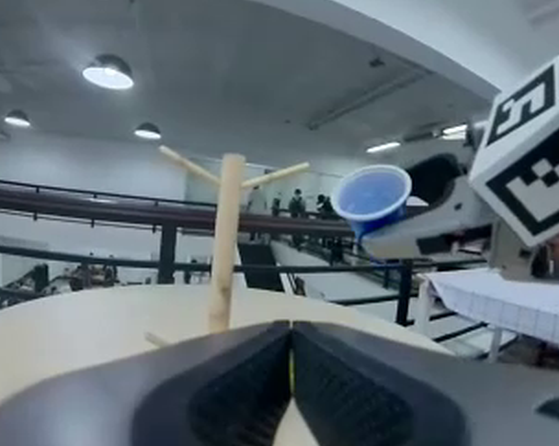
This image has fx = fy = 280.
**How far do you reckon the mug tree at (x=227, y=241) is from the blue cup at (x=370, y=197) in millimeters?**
149

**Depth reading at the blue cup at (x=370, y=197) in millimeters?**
267

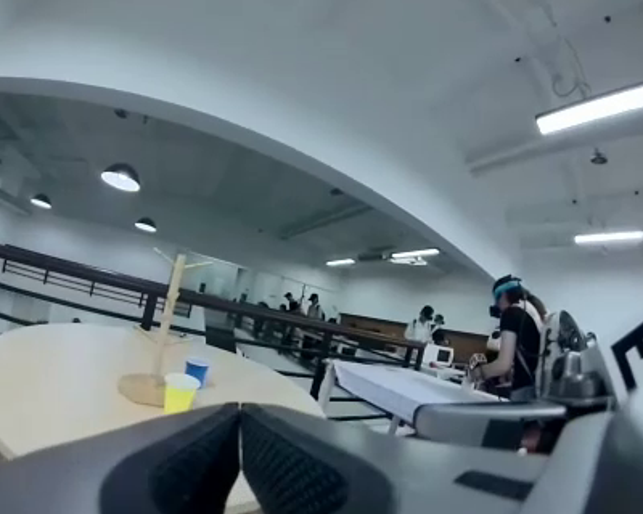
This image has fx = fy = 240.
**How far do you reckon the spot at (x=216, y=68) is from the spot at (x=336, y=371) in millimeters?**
2267

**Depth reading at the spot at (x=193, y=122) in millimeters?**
1448

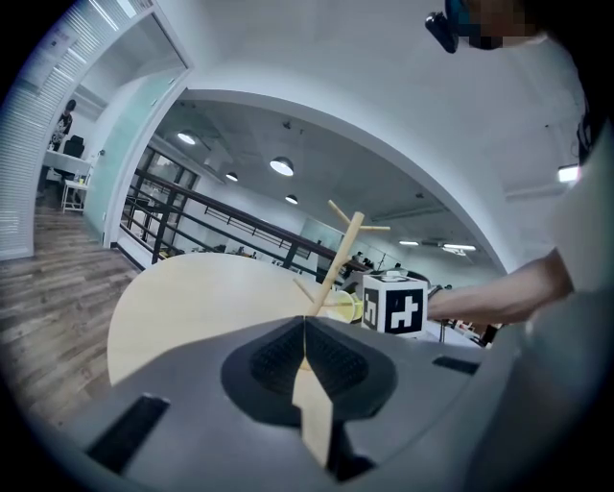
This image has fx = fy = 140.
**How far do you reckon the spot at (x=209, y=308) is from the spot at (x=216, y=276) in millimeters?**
187

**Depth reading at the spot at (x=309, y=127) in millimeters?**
2593

